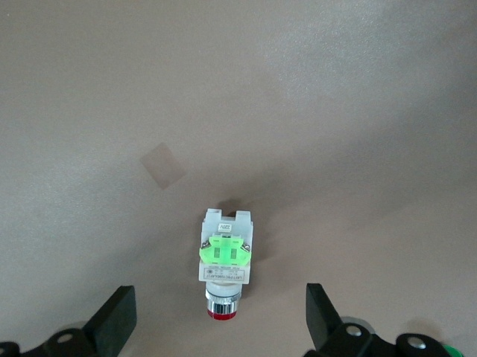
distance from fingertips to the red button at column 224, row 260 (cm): 3.6
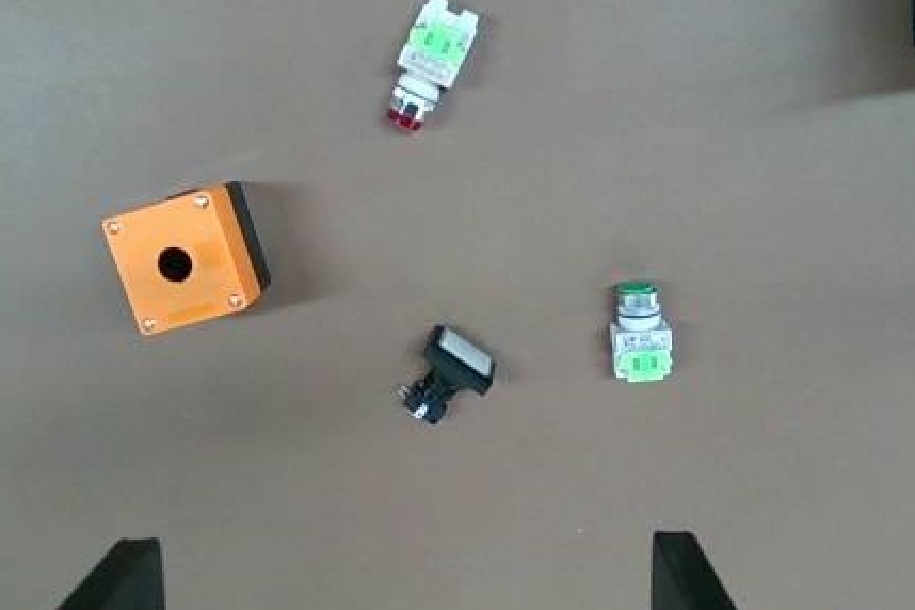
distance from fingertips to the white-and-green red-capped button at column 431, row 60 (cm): 37.5
